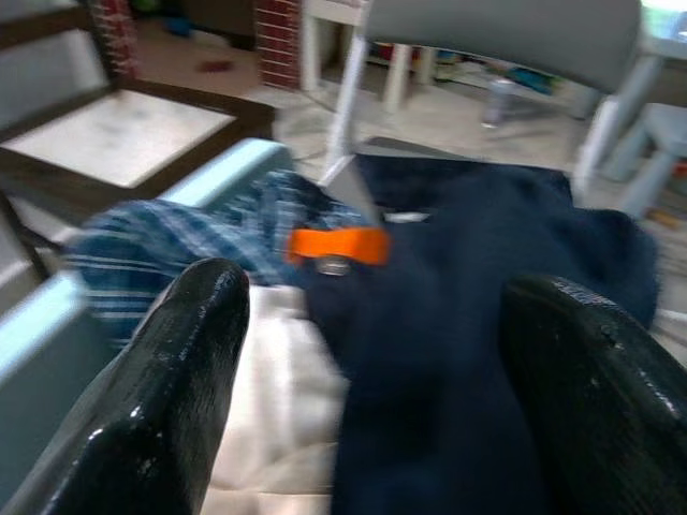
As far as I can tell, pixel (81,259) is 8.3 inches from the camera.
Depth comparison of pixel (574,321) and pixel (116,90): the farther is pixel (116,90).
Pixel (625,365) is at a depth of 2.5 inches.
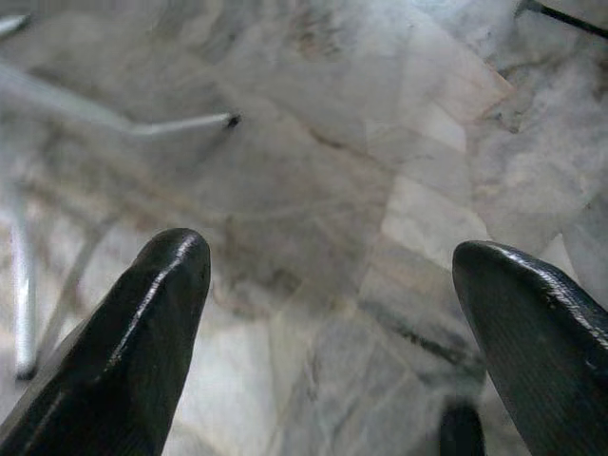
As far as I can tell, pixel (343,378) is 25.9 inches from the camera.
Depth comparison of pixel (375,46) and pixel (119,305): the farther is pixel (375,46).
Pixel (560,221) is at a depth of 32.3 inches.
